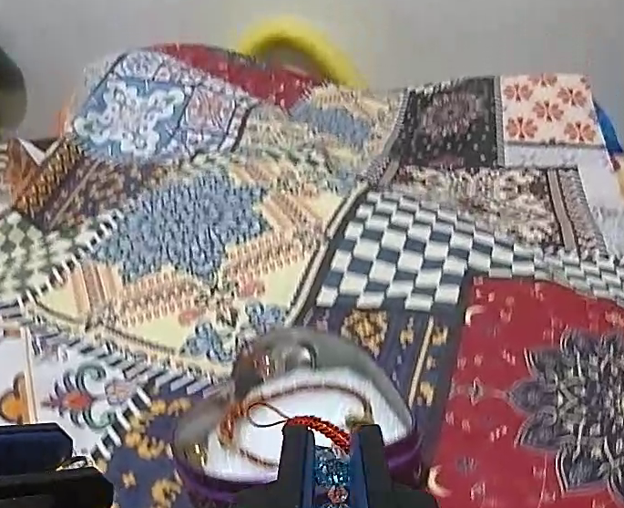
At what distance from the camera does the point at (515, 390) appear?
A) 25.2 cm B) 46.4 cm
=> A
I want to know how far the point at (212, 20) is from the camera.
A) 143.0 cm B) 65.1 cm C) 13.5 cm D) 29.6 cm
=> A
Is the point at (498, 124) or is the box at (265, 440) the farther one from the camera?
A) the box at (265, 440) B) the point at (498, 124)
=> B
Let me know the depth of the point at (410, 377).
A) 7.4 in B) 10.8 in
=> B
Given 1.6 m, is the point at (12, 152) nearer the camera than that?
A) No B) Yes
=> B
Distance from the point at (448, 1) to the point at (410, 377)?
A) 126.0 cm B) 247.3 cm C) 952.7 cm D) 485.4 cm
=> A
